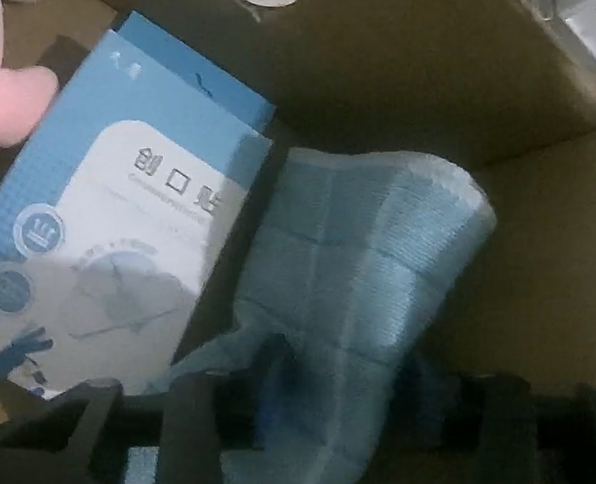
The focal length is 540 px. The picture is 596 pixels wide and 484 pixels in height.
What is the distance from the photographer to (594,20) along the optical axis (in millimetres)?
1266

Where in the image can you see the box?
[415,38]

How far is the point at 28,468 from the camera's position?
70mm

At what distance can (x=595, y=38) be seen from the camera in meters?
1.322

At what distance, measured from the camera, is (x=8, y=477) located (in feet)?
0.221

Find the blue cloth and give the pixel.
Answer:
(365, 253)

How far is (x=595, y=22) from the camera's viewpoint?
1.271m
